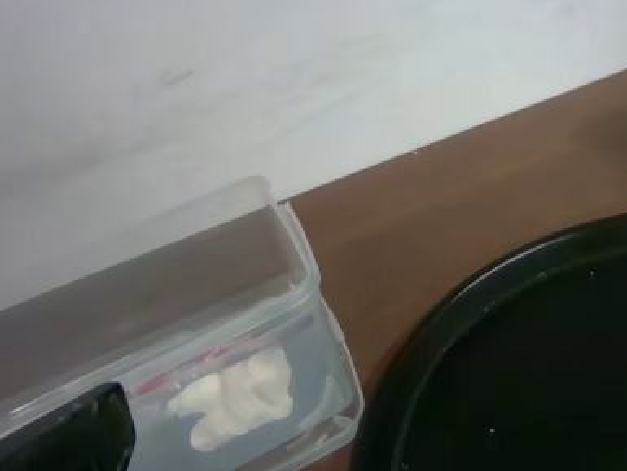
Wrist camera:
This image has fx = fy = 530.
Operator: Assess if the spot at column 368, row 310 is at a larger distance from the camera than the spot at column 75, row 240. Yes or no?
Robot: no
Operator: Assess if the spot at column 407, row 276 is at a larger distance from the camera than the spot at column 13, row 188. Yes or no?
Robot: no
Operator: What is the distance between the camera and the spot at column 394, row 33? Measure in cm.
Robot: It's 57.8 cm away.
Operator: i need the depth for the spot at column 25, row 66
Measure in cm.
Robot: Close to 55.5 cm.
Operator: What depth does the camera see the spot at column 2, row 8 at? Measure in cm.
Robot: Maybe 53.1 cm.
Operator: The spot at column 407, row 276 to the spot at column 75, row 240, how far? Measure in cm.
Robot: I'd say 40.4 cm.
